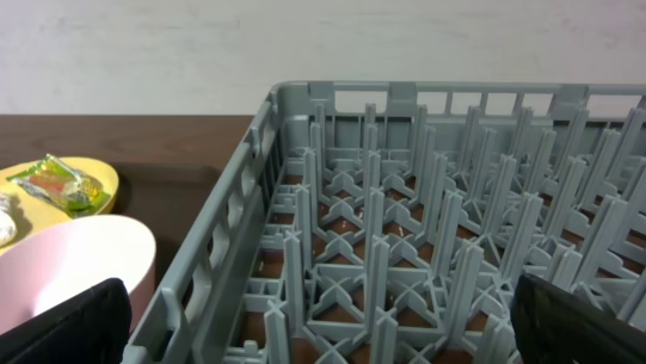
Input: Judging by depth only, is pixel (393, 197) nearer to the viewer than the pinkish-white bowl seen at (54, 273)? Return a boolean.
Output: false
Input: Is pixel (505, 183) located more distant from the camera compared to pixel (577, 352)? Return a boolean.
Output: true
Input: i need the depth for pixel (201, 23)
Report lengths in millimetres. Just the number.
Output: 550
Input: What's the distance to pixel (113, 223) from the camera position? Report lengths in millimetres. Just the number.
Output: 318
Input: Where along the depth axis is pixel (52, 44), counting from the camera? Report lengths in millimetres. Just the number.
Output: 575
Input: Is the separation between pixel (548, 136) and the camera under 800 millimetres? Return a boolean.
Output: true
